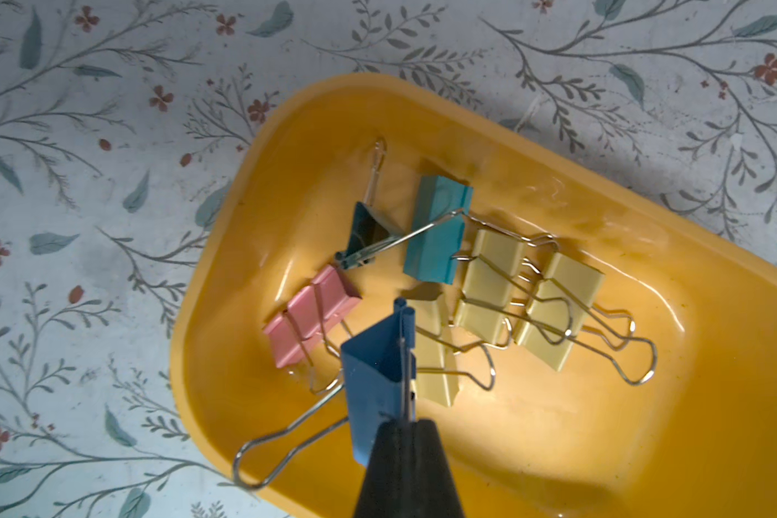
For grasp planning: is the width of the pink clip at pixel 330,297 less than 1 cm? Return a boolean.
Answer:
False
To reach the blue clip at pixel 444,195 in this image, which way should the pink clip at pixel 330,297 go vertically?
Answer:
up
